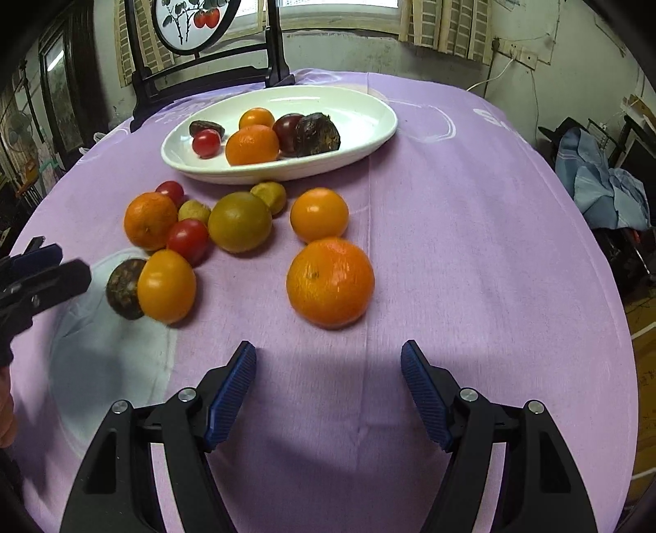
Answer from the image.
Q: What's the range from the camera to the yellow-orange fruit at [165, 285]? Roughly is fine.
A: About 4 inches
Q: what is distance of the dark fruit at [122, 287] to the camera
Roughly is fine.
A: About 5 inches
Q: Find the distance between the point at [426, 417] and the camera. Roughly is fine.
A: About 3 inches
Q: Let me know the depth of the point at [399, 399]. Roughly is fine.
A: About 4 inches
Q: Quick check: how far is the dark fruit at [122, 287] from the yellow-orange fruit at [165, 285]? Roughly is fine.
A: About 2 inches
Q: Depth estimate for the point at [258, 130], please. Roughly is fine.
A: About 7 inches
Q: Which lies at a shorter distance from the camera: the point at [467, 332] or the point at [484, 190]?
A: The point at [467, 332]
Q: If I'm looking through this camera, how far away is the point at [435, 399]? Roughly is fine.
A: About 3 inches
